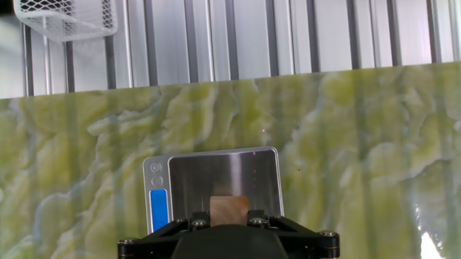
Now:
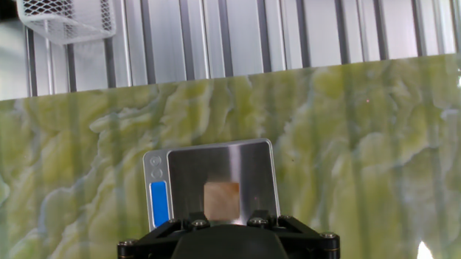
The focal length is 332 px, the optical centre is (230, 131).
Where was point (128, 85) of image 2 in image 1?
[129, 86]
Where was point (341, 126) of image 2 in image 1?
[351, 135]
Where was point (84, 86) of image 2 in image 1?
[83, 87]
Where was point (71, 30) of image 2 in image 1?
[70, 28]
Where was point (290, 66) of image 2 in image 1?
[298, 70]
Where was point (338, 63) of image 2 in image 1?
[349, 68]
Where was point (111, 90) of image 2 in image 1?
[111, 91]
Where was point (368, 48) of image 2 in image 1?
[380, 53]
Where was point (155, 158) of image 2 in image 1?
[155, 164]
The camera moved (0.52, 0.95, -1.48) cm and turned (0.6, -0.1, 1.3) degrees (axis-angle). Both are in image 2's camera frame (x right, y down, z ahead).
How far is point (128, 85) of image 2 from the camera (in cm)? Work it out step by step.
Same point in image 1: (129, 86)
Lens distortion: small
With the camera's turn undone = (129, 86) rotated by (-0.6, 0.1, -1.3) degrees = (129, 92)
Disparity in y = 92 - 85 = 7 px, too small to triangulate
Depth ≈ 34.1 cm
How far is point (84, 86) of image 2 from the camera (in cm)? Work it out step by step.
Same point in image 1: (83, 87)
Lens distortion: small
With the camera's turn undone = (83, 87) rotated by (-0.6, 0.1, -1.3) degrees = (83, 94)
Disparity in y = 94 - 86 = 8 px, too small to triangulate
Depth ≈ 34.1 cm
